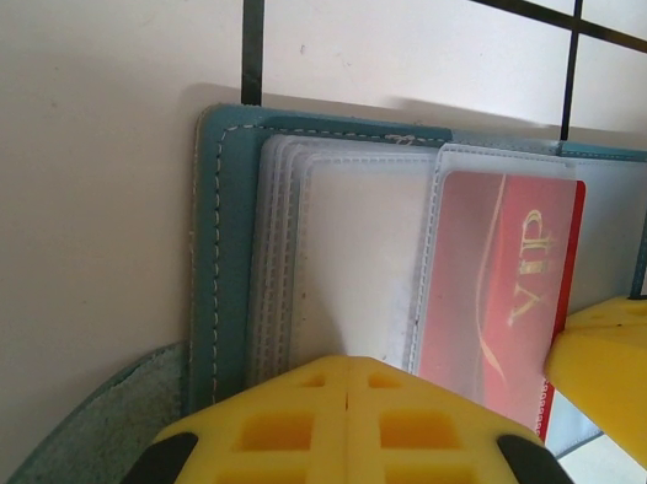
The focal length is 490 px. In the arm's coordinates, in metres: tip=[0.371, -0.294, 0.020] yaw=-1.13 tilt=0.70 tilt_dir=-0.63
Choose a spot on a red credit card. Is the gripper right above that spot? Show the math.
Red credit card: pixel (507, 236)
Spot straight below the gripper: (315, 358)
Error right in the image ≈ 0.047 m
Error up in the image ≈ 0.022 m
Image right, in the arm's axes = (cos(yaw), sin(yaw)) = (cos(-1.13), sin(-1.13)) = (0.427, -0.904)
Image up, in the arm's axes = (-sin(yaw), cos(yaw)) = (0.904, 0.427)
Move = error right * image right + error up * image up = 0.047 * (0.427, -0.904) + 0.022 * (0.904, 0.427) = (0.040, -0.033) m
Target = tip + move = (0.371, -0.294) + (0.040, -0.033) = (0.411, -0.327) m
Length of the move = sqrt(0.040^2 + (-0.033)^2) = 0.052 m
Lined up (within 0.02 m)? 0.052 >= 0.02, so no
